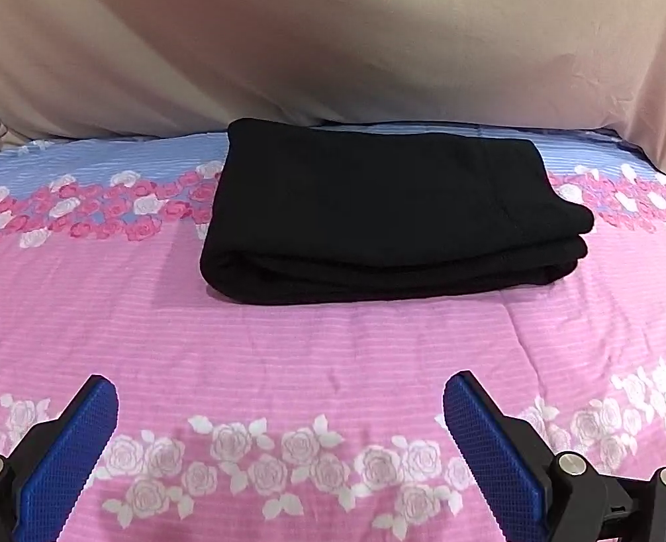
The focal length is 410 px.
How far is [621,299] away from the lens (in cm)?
31.2

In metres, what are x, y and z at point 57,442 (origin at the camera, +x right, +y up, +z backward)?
(-0.061, -0.039, -0.071)

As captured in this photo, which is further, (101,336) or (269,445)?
(101,336)

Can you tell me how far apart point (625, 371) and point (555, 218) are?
134mm

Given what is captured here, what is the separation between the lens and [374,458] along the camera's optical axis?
212 mm

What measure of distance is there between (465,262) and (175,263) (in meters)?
0.228

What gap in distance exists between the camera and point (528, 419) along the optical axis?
0.230m

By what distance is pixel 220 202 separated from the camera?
29.7cm

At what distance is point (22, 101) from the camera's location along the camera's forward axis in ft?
1.333

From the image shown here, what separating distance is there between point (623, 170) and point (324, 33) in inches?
18.37

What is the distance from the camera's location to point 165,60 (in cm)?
38.9

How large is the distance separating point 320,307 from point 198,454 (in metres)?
0.135

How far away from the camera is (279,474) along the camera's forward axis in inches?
7.96

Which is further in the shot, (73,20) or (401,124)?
(401,124)

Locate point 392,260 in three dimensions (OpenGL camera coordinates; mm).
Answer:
(40, 7, -272)

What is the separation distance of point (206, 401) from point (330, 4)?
1.129 ft

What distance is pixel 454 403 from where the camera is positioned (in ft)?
0.361

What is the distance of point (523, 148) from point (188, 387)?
1.207 ft

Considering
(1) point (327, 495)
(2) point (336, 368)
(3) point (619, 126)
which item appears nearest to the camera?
(1) point (327, 495)

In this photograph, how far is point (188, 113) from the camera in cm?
45.3

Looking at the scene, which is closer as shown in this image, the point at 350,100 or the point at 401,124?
the point at 350,100

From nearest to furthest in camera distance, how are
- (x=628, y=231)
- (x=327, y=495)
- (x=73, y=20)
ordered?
(x=327, y=495)
(x=73, y=20)
(x=628, y=231)

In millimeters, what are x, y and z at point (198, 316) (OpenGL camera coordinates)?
(-96, -33, -280)
